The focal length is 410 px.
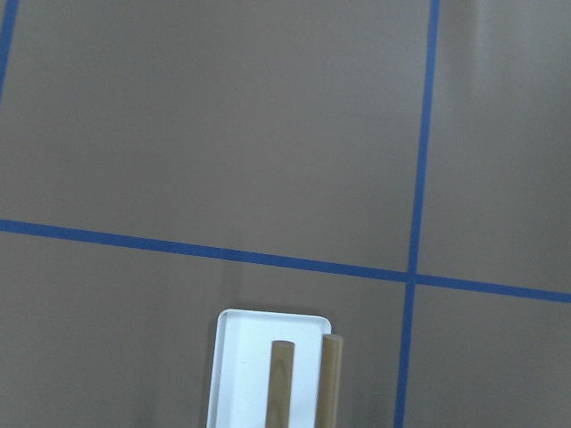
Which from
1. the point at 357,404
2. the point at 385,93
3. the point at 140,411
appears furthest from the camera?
the point at 385,93

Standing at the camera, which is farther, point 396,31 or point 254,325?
point 396,31

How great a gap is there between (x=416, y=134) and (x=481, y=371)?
0.254 meters

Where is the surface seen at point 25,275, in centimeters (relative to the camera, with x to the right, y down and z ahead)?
(-22.5, 5.1, 35.7)

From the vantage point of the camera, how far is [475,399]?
0.423 meters

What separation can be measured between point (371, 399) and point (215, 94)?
1.088ft

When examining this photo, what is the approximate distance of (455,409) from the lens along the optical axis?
0.419 meters

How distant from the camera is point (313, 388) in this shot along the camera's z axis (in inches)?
15.46

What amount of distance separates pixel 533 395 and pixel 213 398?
0.333 m

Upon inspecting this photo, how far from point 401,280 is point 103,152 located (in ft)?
1.014

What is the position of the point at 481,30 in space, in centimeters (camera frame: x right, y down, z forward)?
(21.5, -20.4, 45.4)

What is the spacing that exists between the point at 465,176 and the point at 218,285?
0.279m

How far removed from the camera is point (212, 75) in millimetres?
398

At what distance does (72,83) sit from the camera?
14.74 inches

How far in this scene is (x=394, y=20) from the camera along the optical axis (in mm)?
436

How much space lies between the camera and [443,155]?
1.430 ft

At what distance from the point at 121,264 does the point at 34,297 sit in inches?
3.01

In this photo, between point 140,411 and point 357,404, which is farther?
point 357,404

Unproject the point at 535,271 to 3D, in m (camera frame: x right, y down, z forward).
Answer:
(0.269, 0.059, 0.446)

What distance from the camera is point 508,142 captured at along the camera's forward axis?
1.478ft

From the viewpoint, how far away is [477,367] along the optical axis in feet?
1.399

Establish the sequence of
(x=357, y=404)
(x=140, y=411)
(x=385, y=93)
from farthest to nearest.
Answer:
(x=385, y=93) > (x=357, y=404) > (x=140, y=411)
